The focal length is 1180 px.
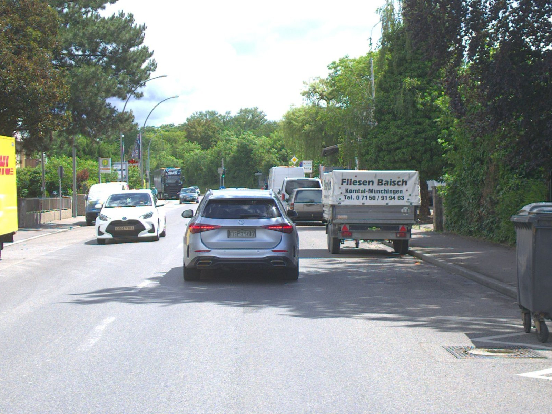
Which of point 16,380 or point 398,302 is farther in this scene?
point 398,302

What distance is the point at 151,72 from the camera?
49.3m

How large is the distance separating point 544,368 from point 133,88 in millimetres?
40186

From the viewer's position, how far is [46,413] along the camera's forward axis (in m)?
7.92

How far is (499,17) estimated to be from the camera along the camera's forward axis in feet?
71.2

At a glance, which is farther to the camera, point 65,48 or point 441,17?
point 65,48

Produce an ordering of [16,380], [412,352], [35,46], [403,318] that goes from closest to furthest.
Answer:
[16,380] → [412,352] → [403,318] → [35,46]

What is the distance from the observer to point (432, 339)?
38.7 ft

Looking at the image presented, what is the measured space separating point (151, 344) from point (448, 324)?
360 cm

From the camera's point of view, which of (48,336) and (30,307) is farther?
(30,307)

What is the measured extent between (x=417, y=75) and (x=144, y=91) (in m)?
13.0

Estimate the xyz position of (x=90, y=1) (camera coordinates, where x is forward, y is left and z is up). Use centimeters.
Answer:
(5079, 801, 881)

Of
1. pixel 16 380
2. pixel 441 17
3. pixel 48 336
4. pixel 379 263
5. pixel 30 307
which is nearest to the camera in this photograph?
pixel 16 380

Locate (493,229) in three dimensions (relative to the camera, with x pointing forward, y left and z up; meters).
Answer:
(28.88, -5.29, -0.55)

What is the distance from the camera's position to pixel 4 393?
8.66 metres

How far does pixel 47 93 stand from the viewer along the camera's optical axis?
41.2 m

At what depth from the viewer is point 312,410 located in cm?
817

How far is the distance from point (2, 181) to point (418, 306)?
12.4m

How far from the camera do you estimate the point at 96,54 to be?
51.4 meters

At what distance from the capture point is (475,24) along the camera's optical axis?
19980 millimetres

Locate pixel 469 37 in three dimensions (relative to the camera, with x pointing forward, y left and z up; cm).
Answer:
(2097, -342, 298)

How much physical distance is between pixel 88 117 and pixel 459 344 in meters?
39.4

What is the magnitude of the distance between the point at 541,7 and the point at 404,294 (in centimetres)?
672
